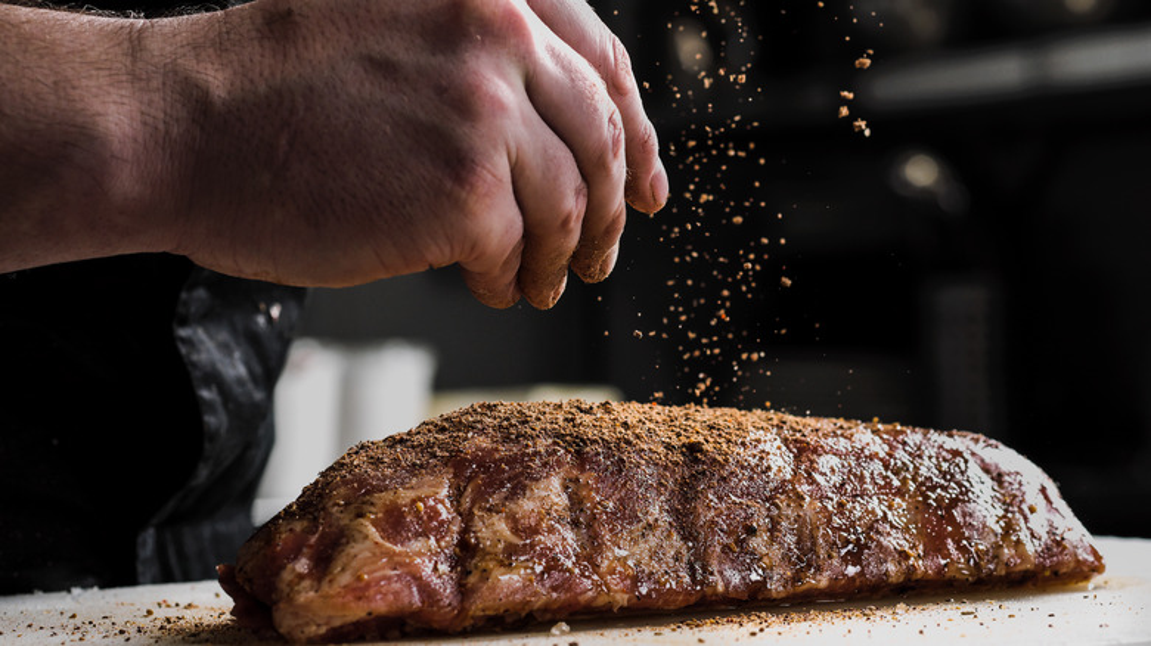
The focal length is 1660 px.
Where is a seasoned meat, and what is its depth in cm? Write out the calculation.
Pixel: (645, 519)
Opposite edges: (220, 572), (1058, 496)
Apparent size = sqrt((1058 - 220)**2 + (572 - 496)**2) = 841 px
Physical size ~ 29.0 cm
Depth = focal length * physical size / apparent size = 1660 * 29.0 / 841 = 57.2 cm
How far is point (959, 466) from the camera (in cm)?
62.4
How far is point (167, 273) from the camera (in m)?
0.69
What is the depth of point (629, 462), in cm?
57.7
